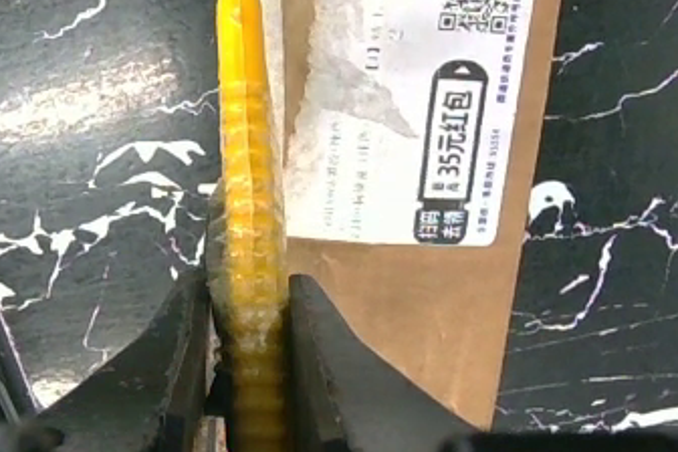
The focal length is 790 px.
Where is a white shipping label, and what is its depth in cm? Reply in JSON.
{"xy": [400, 144], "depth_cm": 18.5}
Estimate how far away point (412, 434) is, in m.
0.073
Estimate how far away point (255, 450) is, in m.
0.107
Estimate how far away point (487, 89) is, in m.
0.182
